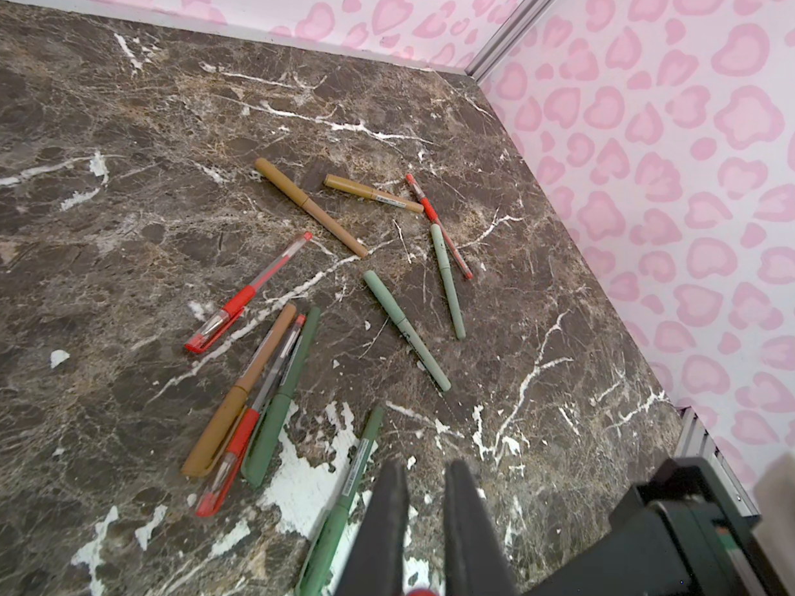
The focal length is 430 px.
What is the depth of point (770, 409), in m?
0.710
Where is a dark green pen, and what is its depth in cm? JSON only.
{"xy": [254, 468], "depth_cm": 29.6}
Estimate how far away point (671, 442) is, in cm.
67.4
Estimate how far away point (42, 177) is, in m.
0.309
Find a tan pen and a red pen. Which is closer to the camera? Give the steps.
Tan pen: at (207, 449), depth ≈ 28.2 cm
Red pen: at (225, 317), depth ≈ 33.3 cm
Compare the depths: 28.2 < 33.3
Closer: tan pen
